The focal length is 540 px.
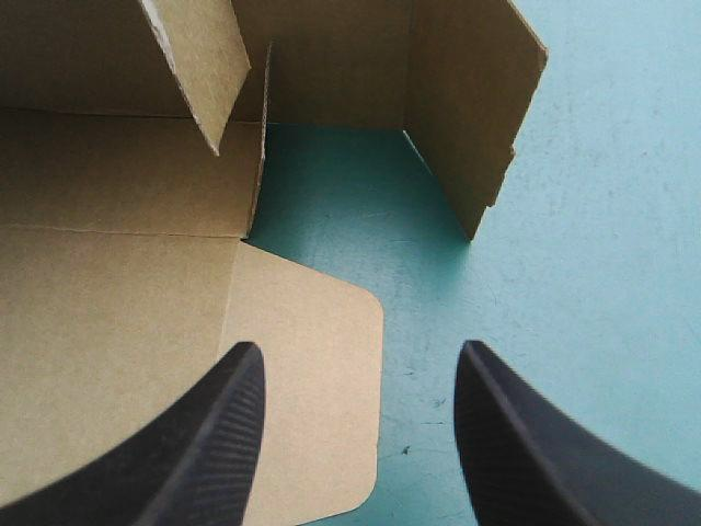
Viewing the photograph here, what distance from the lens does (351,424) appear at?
31.0 centimetres

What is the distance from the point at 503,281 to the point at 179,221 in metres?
0.22

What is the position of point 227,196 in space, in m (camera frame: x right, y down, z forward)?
(-0.084, -0.028, 0.374)

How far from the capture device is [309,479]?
0.978 feet

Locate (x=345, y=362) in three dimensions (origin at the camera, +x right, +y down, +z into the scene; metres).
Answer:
(-0.002, 0.075, 0.326)

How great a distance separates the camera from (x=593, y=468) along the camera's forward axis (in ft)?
0.24

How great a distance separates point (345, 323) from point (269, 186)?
0.372ft

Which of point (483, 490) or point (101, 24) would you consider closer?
point (483, 490)

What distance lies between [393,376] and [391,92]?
0.606 ft

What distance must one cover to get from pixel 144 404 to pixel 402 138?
245mm

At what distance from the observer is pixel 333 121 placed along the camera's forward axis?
15.65 inches

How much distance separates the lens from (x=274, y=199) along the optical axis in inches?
14.78

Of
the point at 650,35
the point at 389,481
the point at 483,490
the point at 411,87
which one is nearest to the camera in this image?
the point at 483,490

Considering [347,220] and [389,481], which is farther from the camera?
[347,220]

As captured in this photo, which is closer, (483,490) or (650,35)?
(483,490)

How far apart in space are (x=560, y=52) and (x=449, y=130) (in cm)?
16.7

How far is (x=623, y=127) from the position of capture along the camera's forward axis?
0.40 metres

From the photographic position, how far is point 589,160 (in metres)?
0.39

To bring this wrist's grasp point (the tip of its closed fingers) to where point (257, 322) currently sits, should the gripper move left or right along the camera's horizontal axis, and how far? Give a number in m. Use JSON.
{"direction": "left", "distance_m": 0.058}

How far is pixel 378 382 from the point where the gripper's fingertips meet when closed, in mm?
206

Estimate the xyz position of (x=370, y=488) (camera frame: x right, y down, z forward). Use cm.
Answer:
(1.1, 13.6, 29.6)

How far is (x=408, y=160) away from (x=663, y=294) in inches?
7.27

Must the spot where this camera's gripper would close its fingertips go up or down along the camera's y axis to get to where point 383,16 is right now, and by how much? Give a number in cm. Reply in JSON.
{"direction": "up", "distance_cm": 15.7}

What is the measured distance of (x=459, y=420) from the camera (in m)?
0.12

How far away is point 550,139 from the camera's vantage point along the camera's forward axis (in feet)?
1.29

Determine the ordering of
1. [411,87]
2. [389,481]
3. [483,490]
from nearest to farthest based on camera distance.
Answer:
[483,490], [389,481], [411,87]

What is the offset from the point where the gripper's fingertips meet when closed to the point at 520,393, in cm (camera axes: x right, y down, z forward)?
(2.8, -0.5, -2.8)
